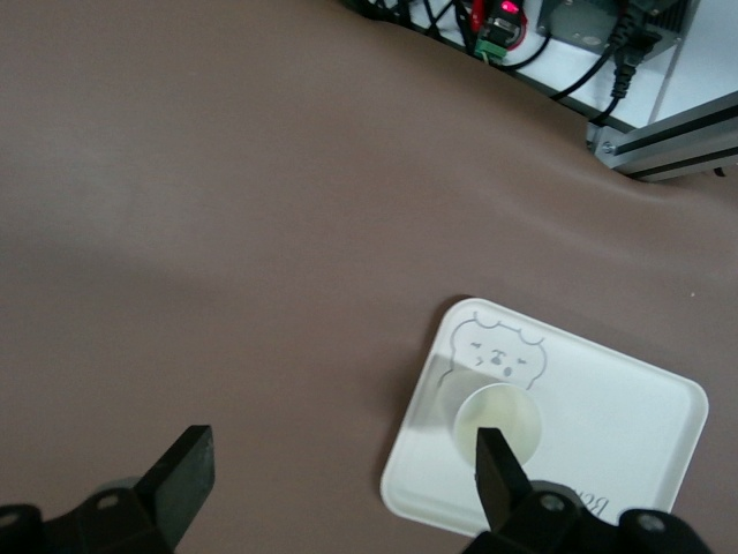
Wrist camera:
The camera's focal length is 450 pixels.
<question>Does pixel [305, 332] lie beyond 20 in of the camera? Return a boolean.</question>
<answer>False</answer>
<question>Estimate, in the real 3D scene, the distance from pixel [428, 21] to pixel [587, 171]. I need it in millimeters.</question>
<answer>It comes to 213 mm.</answer>
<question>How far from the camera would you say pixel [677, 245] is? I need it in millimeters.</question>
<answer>Looks like 461 mm.</answer>
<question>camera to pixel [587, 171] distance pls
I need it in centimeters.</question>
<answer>Around 44.3 cm.</answer>
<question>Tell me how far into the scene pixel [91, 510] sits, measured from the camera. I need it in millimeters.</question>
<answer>Depth: 103 mm.</answer>
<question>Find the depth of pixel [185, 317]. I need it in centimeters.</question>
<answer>39.7 cm or so.</answer>
